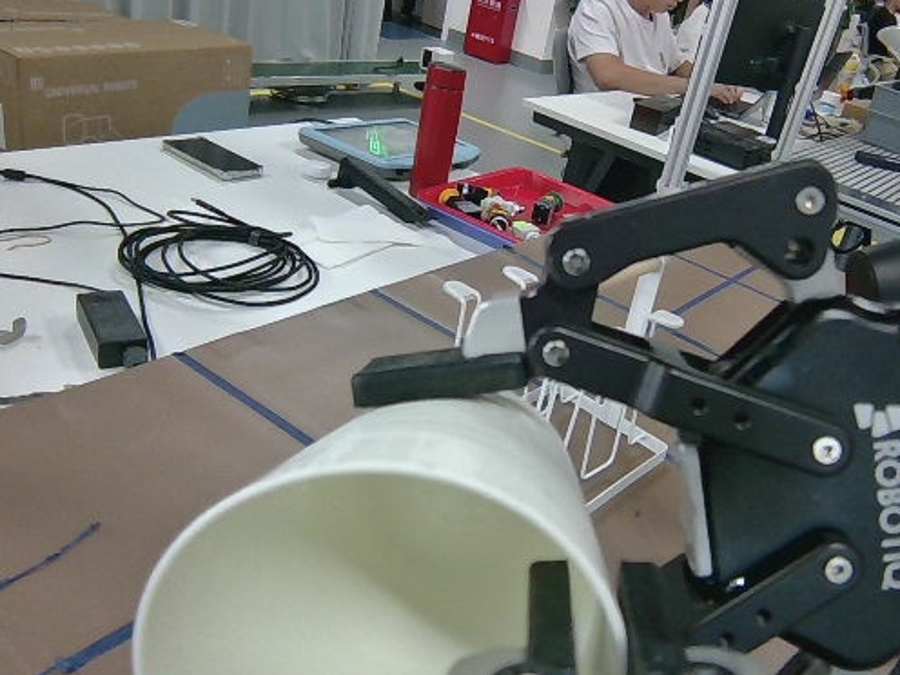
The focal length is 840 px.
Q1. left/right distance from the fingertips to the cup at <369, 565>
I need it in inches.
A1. 2.2 inches left, more or less.

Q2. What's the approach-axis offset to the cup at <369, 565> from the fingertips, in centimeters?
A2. Roughly 4.5 centimeters ahead of the tips.

